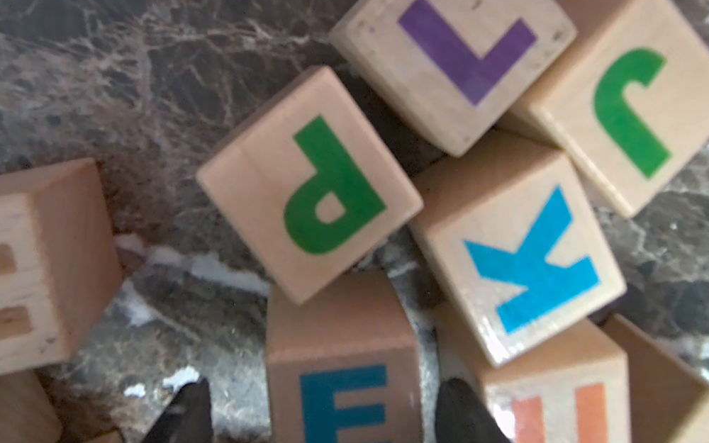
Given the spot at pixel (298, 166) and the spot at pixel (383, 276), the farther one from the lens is the spot at pixel (383, 276).
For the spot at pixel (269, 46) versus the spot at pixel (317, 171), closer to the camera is the spot at pixel (317, 171).
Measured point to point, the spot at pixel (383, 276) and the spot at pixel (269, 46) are 2.2 inches apart.
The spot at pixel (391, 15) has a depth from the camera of 3.0 inches.
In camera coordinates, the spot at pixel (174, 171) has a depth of 4.2 inches.
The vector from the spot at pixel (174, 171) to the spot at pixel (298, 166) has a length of 1.6 inches.
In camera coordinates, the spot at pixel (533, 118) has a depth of 3.4 inches.
